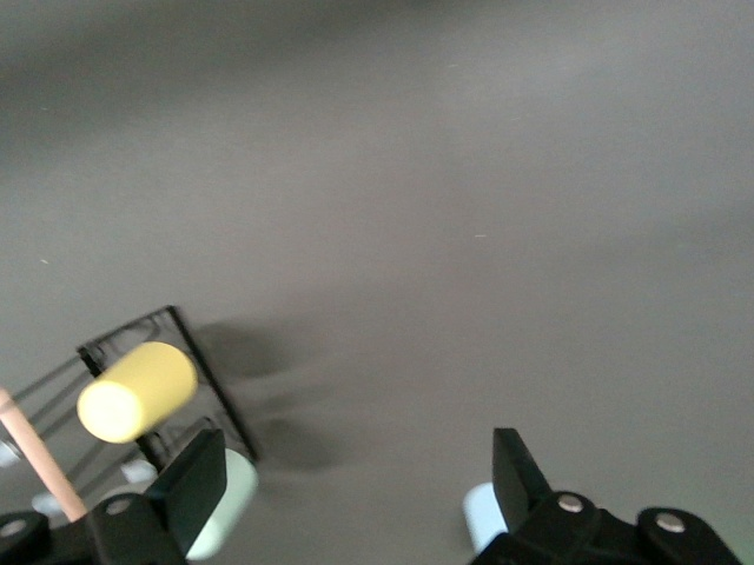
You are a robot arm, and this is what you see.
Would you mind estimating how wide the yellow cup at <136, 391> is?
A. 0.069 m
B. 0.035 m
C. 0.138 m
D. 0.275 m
A.
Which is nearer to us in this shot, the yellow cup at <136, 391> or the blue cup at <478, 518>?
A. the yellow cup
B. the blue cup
A.
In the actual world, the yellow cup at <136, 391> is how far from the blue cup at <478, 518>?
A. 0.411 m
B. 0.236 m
A.
